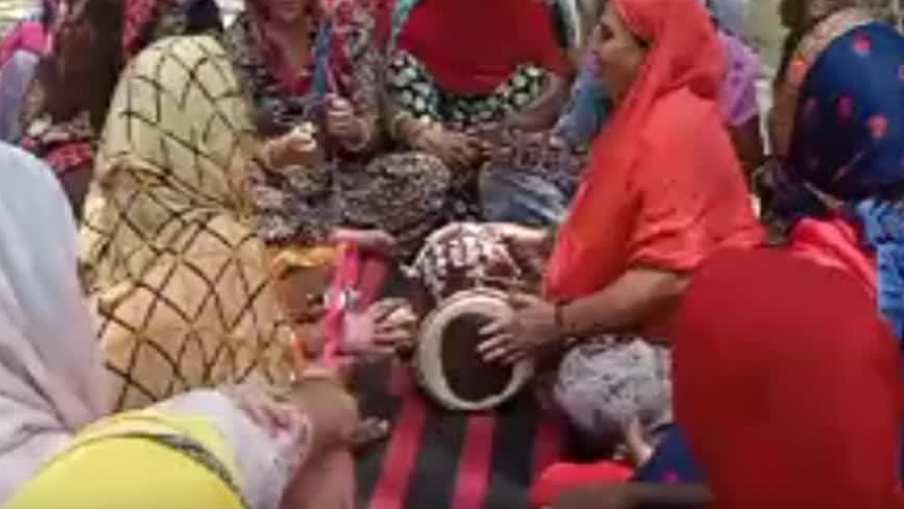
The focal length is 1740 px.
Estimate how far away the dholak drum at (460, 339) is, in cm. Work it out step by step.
Edge pixels: (473, 288), (473, 412)
Physical size ≈ 21.9 cm
Size in the image = 412 − 288 = 124 px
Depth = focal length × physical size ÷ size in the image = 1740 × 21.9 ÷ 124 = 307.3 cm
